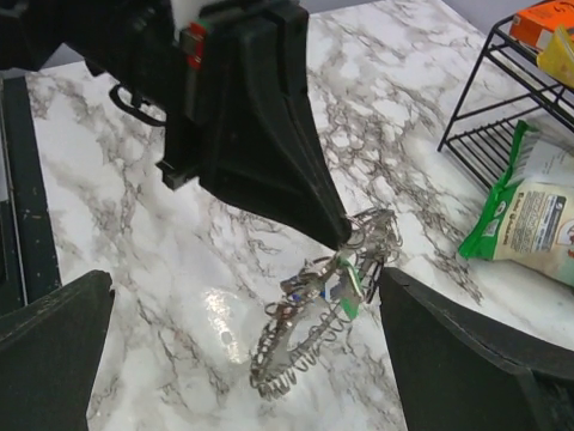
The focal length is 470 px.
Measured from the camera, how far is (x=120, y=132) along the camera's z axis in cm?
59.1

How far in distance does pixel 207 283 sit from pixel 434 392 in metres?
0.381

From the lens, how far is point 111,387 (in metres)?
0.396

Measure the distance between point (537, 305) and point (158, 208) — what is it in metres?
0.406

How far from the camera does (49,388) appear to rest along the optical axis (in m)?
0.102

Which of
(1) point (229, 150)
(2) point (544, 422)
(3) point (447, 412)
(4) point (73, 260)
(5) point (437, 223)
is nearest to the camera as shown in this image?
(2) point (544, 422)

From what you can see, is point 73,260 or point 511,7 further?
point 511,7

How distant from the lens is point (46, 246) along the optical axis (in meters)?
0.482

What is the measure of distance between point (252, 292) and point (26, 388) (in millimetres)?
373

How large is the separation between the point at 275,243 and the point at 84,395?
1.250ft

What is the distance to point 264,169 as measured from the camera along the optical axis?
24.5cm

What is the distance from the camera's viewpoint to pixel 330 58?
72.0 cm

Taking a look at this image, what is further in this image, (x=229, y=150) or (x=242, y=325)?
(x=242, y=325)

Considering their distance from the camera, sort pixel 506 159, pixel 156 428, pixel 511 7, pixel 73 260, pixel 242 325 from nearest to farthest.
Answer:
pixel 156 428 < pixel 242 325 < pixel 73 260 < pixel 506 159 < pixel 511 7

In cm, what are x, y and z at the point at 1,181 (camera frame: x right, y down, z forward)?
(-33.5, -4.0, 53.0)

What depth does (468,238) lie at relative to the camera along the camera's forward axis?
48.3 cm

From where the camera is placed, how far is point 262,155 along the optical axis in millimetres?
239

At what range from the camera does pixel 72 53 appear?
0.690 meters

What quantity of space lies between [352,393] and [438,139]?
358mm

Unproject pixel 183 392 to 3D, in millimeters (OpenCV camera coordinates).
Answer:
(-89, 152, 398)

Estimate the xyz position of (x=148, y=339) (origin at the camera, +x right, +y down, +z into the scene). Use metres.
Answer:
(-0.127, 0.114, 0.425)

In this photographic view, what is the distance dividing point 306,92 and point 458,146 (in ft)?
1.393

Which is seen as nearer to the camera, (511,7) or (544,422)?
(544,422)
